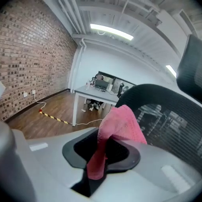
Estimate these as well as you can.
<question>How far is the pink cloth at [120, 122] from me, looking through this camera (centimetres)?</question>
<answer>9.3</answer>
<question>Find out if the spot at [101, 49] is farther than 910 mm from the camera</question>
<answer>Yes</answer>
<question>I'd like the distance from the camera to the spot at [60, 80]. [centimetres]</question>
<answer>197.0</answer>
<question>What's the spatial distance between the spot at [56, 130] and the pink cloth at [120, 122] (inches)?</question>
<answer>47.0</answer>
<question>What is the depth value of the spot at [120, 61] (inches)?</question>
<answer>90.8</answer>
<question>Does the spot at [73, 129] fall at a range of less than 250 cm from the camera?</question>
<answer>Yes</answer>
